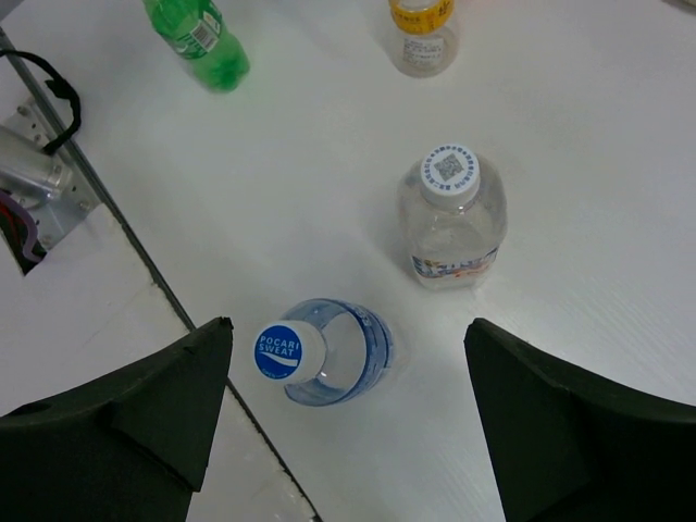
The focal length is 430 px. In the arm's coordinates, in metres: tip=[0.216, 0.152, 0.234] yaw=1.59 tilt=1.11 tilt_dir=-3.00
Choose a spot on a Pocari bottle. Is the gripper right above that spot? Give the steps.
Pocari bottle: at (330, 348)
Where the gripper would land: (416, 353)
Error right in the picture ≈ -0.028 m
Error up in the picture ≈ -0.002 m
Picture right, in the arm's axes = (cos(yaw), sin(yaw)) = (cos(1.59), sin(1.59)) = (-0.019, 1.000)
Picture up, in the arm's axes = (-sin(yaw), cos(yaw)) = (-1.000, -0.019)
Move = error right × picture right + error up × picture up = -0.028 × (-0.019, 1.000) + (-0.002) × (-1.000, -0.019) = (0.003, -0.028) m
Target = tip + move = (0.216, 0.152) + (0.003, -0.028) = (0.219, 0.124) m
Length of the move = √(0.003² + (-0.028)²) = 0.028 m
Lined up (within 0.02 m)? 0.028 ≥ 0.02, so no
